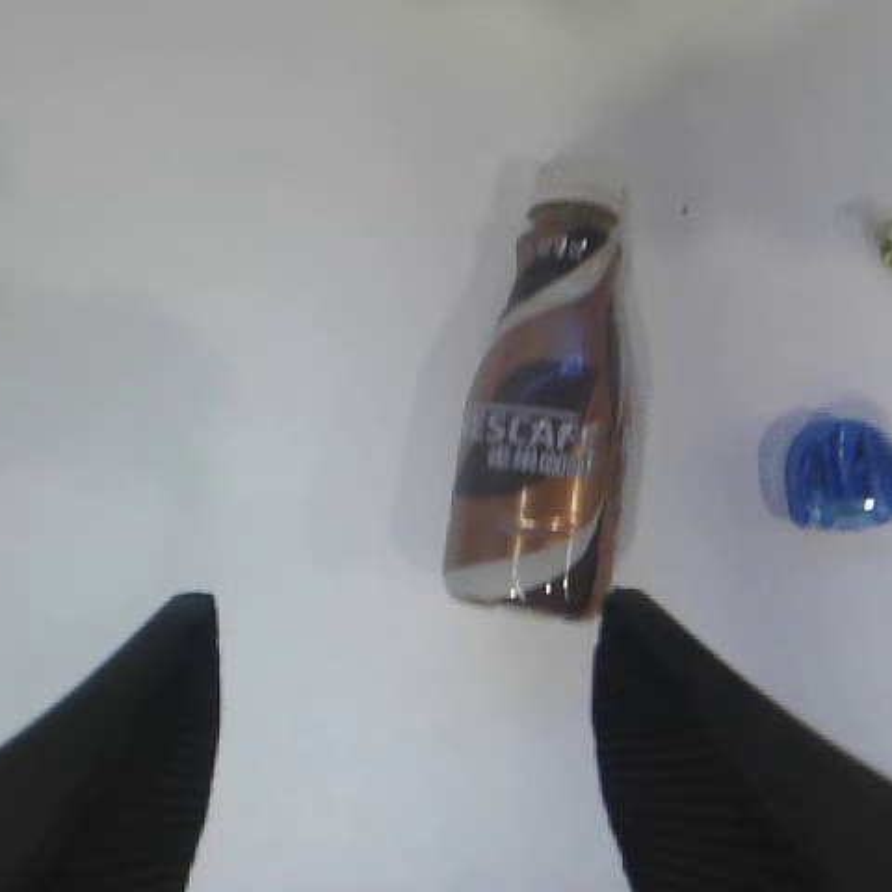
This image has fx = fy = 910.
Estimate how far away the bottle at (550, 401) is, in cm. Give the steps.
True span ≈ 14.9 cm
Endpoints: (522, 604), (581, 177)
Span in the image = √((581 − 522)² + (604 − 177)²) = 431 px
Depth = focal length × true span / span in the image = 910 × 14.9 / 431 = 31.5 cm
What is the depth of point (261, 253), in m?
0.373
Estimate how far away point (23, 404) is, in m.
0.384
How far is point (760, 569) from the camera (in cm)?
34.0
